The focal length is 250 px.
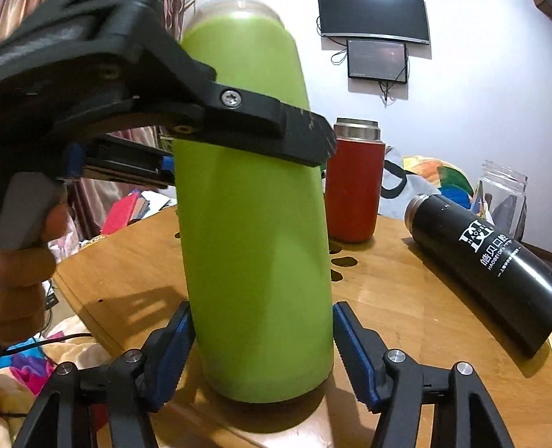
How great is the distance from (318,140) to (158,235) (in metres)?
0.255

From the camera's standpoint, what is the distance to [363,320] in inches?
6.22

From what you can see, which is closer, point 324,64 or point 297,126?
point 297,126

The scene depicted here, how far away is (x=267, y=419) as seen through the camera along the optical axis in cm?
9.4

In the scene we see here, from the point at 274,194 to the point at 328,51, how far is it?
188.2 centimetres

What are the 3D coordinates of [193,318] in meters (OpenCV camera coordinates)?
(-0.036, 0.041, 0.099)

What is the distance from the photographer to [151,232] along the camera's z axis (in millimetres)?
288

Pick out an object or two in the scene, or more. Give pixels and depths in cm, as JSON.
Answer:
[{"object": "round wooden table", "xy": [429, 320], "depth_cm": 15.4}]

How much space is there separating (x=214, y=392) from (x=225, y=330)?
2.14 inches

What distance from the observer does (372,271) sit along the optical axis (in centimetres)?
21.3

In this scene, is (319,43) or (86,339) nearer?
(86,339)

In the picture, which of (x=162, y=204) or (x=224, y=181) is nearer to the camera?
(x=224, y=181)

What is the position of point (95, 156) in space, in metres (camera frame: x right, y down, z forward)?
(-0.093, -0.038, 0.103)

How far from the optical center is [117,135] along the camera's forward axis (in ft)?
5.041

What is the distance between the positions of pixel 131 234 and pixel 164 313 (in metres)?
0.169

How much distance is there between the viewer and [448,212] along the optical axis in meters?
0.203

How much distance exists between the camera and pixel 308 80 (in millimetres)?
1625

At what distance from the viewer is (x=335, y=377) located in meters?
0.118
